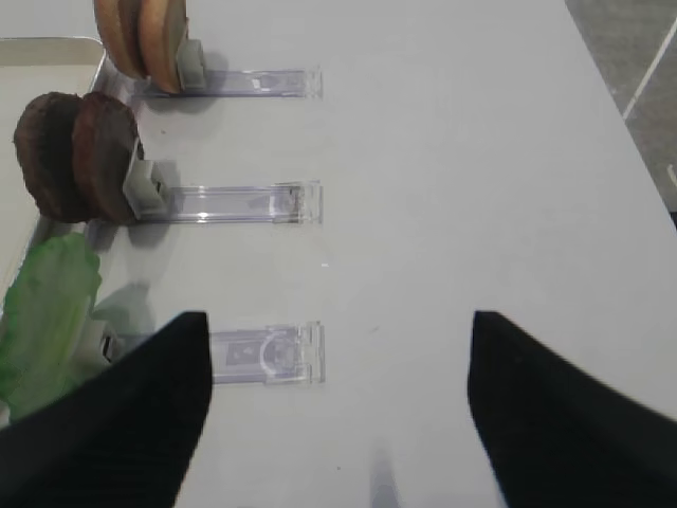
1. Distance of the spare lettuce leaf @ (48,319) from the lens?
26.7cm.
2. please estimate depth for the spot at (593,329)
34.8cm.
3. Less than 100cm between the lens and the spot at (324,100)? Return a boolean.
True
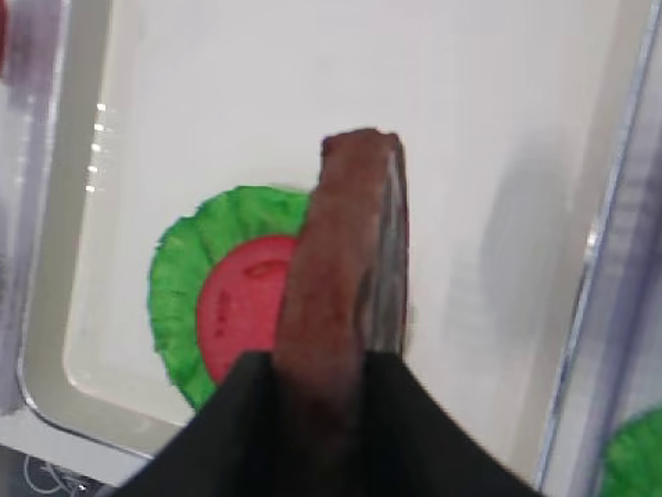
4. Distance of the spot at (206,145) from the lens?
33.3cm.
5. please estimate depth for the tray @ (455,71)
30.4cm.
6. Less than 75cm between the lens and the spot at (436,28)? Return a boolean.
True
